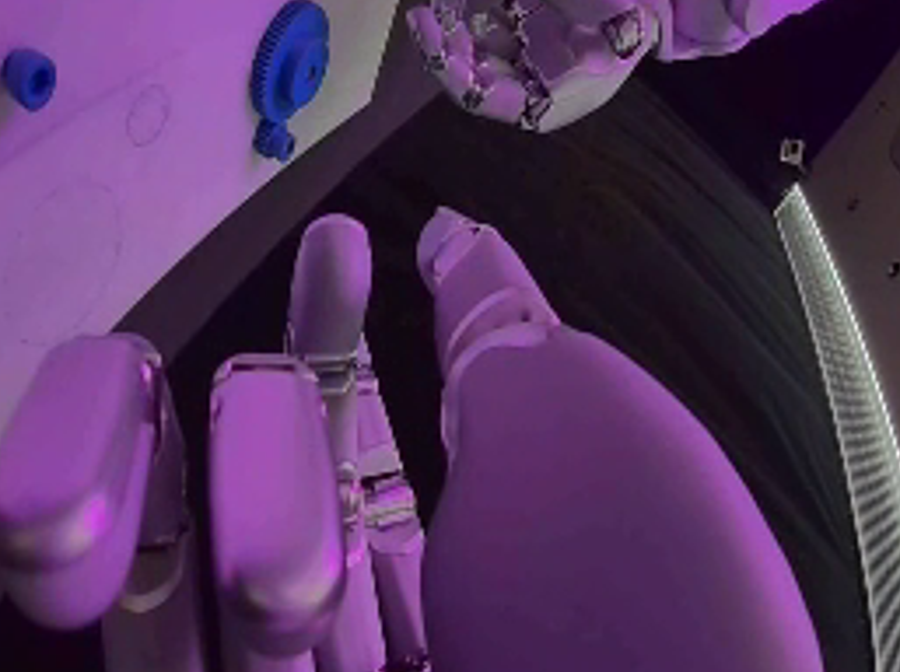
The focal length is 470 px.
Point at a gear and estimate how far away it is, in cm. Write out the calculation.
Pixel: (292, 57)
Opposite edges: (269, 124), (310, 2)
Size in the image = √((310 - 269)² + (124 - 2)²) = 129 px
Physical size ≈ 6.1 cm
Depth = focal length × physical size / size in the image = 470 × 6.1 / 129 = 22.2 cm
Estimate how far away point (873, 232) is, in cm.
165.8
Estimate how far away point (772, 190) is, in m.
2.326
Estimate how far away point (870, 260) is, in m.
1.619
